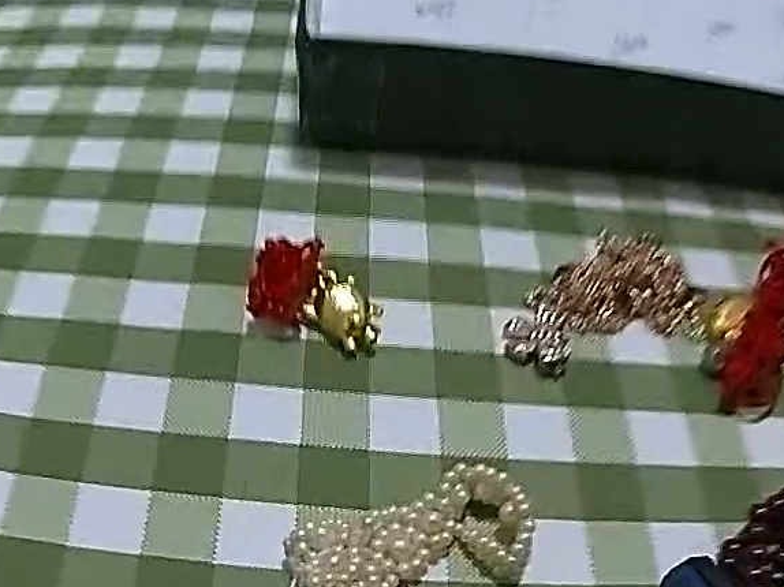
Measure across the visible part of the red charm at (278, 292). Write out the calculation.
Real size ≈ 1.9 cm
Edge pixels: (270, 322), (293, 242)
Size in the image = √((293 − 270)² + (322 − 242)²) = 83 px
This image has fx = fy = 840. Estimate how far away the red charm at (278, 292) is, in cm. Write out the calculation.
Depth = focal length × real size ÷ size in the image = 840 × 1.9 ÷ 83 = 19.2 cm
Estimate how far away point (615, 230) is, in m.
0.222
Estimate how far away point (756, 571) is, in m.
0.145
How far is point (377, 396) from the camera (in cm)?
18.1
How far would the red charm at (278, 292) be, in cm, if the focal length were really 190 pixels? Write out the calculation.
Depth = focal length × real size ÷ size in the image = 190 × 1.9 ÷ 83 = 4.3 cm
